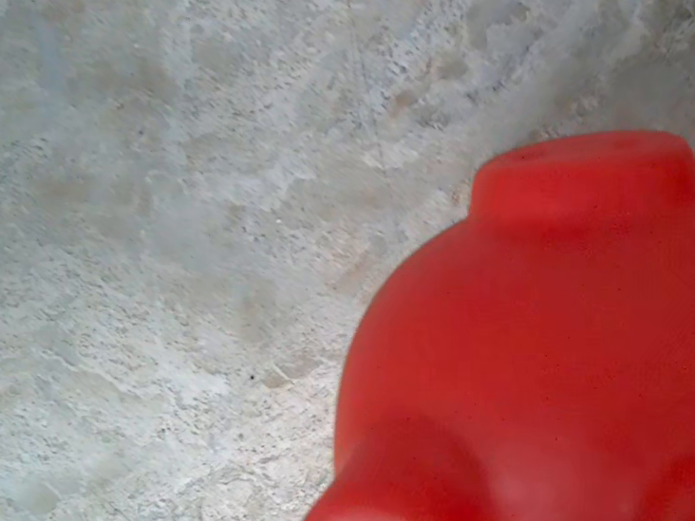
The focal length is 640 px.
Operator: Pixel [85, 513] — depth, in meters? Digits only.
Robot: 0.275
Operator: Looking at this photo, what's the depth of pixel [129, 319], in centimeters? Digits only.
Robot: 25.9
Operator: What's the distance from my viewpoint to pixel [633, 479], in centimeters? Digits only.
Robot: 7.4
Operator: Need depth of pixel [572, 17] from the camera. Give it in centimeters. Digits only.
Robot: 17.3
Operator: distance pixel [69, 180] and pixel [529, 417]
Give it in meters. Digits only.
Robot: 0.222
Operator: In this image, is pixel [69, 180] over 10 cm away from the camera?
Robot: Yes
